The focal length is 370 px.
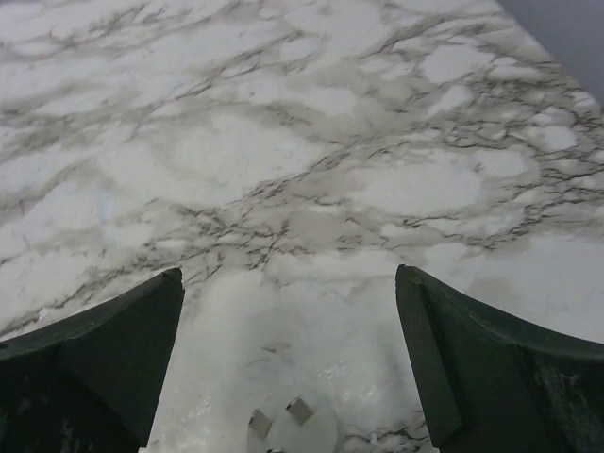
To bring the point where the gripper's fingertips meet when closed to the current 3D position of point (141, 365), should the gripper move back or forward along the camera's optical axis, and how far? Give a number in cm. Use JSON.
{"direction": "back", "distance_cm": 3.9}

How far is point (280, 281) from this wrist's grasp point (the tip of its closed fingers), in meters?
0.058

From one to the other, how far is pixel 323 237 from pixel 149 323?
0.120 meters

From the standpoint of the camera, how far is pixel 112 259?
0.223 meters

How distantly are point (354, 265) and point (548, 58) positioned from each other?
0.230 m

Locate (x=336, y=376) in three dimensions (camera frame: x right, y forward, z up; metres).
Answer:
(0.015, 0.178, -0.071)

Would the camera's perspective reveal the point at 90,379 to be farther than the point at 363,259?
No

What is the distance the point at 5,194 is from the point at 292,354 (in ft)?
0.771

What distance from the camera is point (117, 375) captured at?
0.097 meters

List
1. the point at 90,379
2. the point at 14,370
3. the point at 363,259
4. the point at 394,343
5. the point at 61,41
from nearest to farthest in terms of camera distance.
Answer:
the point at 14,370
the point at 90,379
the point at 394,343
the point at 363,259
the point at 61,41

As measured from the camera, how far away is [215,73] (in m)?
0.308

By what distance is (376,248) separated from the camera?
0.211 m

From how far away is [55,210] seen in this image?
0.809ft

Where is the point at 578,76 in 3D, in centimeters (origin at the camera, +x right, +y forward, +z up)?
(20.6, 27.4, 11.4)

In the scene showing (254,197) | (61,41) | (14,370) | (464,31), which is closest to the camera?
(14,370)

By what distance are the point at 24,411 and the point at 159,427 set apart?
125mm

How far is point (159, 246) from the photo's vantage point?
22.4 centimetres

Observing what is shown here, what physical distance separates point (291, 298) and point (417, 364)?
0.089 meters

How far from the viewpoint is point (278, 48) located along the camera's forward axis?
31.7 centimetres

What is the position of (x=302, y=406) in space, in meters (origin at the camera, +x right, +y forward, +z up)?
(-0.001, 0.137, -0.066)

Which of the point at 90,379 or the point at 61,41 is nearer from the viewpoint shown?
the point at 90,379

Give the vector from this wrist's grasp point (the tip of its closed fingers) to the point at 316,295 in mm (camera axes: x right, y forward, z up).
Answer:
(12, 50, -16)

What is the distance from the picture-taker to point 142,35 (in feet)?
1.142

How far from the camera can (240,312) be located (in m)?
0.199

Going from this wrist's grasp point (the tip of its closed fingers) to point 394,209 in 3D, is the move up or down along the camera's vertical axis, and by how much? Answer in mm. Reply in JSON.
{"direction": "up", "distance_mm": 32}

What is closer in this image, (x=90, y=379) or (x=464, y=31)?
(x=90, y=379)

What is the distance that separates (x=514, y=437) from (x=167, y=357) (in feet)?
0.356
